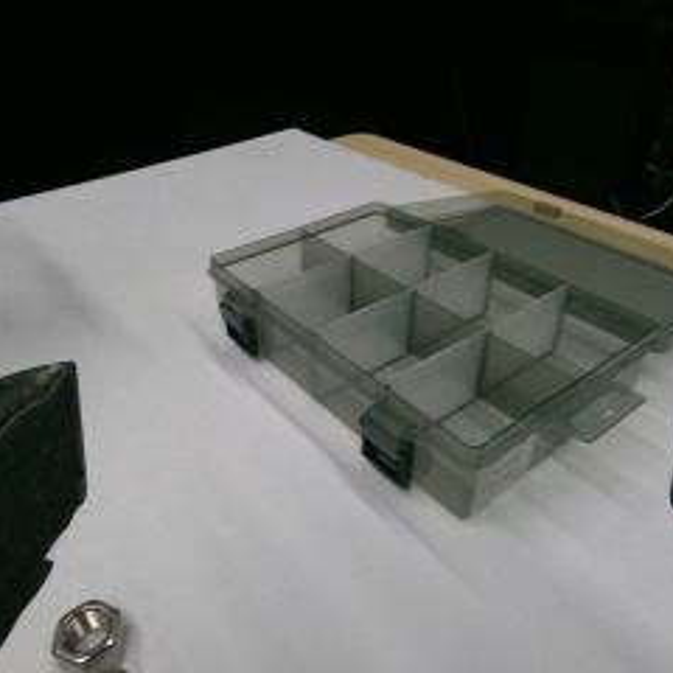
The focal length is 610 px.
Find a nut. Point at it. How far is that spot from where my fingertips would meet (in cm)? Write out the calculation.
Where the fingertips would meet: pixel (364, 372), depth ≈ 11.2 cm
Nut: pixel (91, 626), depth ≈ 20.5 cm
Forward = object depth - fingertip depth = 20.5 - 11.2 = 9.3 cm
Right of the fingertips ≈ -8.5 cm
Down from the fingertips ≈ 9.2 cm
Total distance = sqrt(forward^2 + right^2 + down^2) = sqrt(9.3^2 + (-8.5)^2 + 9.2^2) = 15.6 cm
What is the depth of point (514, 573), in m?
0.22
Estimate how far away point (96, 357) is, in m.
0.34
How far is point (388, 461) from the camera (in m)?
0.26
